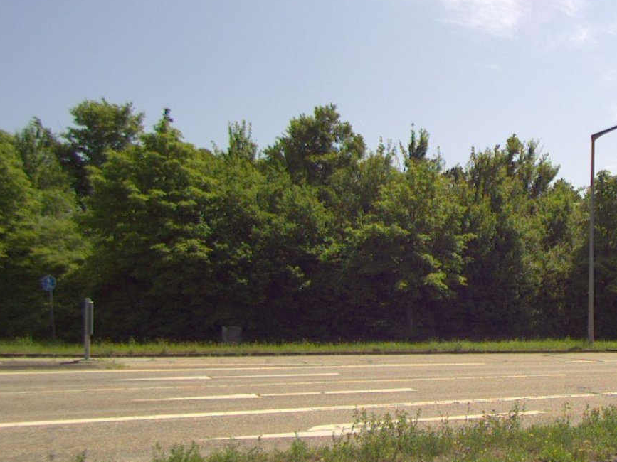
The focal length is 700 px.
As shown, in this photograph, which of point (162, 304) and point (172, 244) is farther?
point (162, 304)

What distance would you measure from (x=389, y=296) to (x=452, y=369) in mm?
14712

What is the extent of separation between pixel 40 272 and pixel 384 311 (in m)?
14.3

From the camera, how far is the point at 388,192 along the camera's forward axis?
31.4 metres

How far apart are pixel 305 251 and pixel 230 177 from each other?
14.2 ft

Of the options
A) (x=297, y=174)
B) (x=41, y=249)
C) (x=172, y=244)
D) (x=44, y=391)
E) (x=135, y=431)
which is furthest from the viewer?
(x=297, y=174)

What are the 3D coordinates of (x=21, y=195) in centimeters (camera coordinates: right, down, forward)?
(-1458, -164, 4031)

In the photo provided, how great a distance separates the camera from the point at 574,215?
38.5 m

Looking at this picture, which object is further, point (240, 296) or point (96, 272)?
point (96, 272)

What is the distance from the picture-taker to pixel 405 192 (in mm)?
29495

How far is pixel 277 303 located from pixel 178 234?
16.2 feet

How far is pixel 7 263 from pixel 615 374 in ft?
89.8

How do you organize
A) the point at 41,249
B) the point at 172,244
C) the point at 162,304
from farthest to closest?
the point at 41,249
the point at 162,304
the point at 172,244

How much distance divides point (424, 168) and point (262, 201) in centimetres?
745

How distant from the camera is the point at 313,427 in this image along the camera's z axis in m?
8.56

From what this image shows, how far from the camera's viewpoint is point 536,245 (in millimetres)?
33547

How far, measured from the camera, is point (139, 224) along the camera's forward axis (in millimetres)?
29846

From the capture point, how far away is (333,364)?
17386 mm

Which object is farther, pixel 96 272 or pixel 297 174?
pixel 297 174

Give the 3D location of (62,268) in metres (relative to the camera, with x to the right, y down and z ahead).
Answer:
(-10.18, 1.64, 32.20)

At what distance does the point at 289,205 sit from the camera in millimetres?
31542

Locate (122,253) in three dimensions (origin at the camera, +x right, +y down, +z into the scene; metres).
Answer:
(-7.16, 0.94, 29.53)

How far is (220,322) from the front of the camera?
99.3 feet
